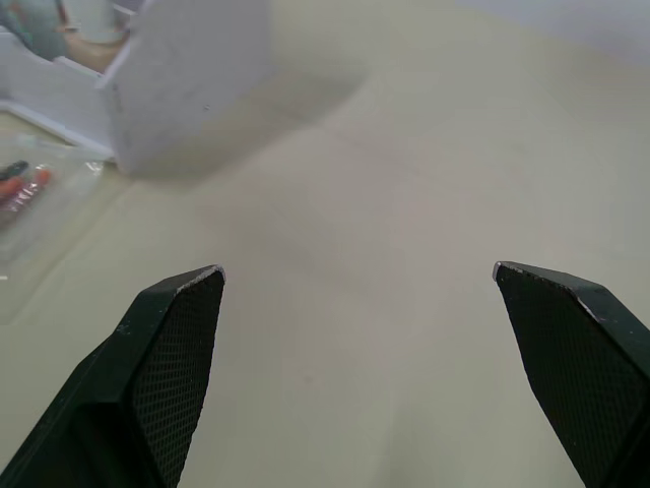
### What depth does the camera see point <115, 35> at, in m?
0.220 metres or so.

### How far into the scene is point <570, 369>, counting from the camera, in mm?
71 millimetres.

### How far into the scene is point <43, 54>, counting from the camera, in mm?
Estimated at 250 millimetres.

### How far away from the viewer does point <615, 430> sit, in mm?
Estimated at 61 millimetres.

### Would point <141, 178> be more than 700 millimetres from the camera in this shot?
No.

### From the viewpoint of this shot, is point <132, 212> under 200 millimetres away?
No.

